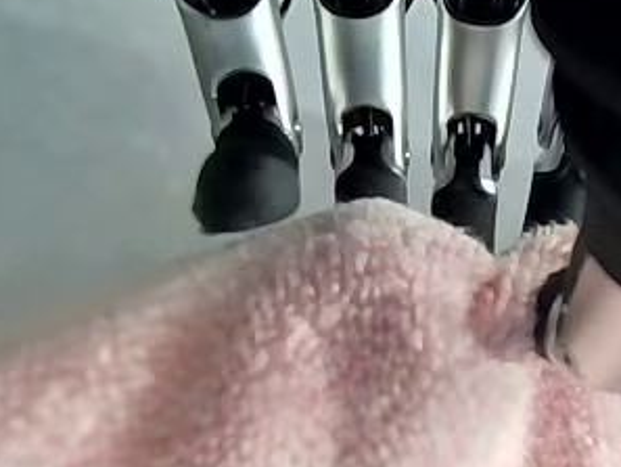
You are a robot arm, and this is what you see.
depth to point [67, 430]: 6.1 inches.
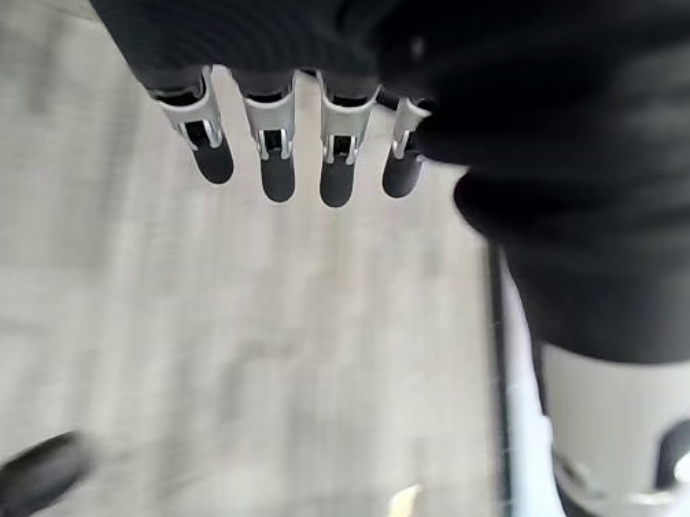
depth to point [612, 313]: 2.8 inches.
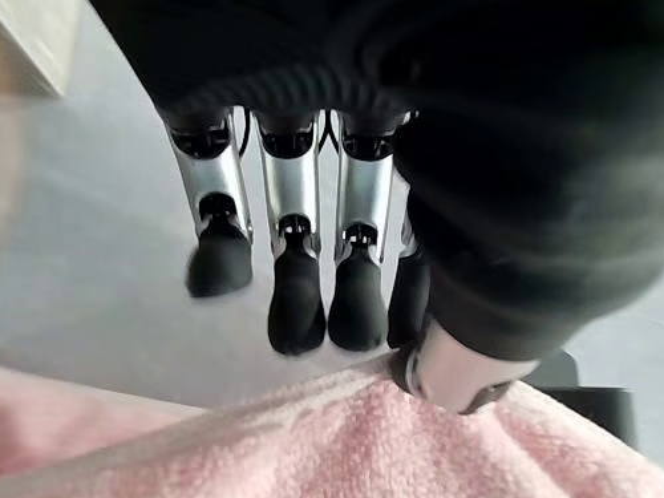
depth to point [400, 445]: 4.8 inches.
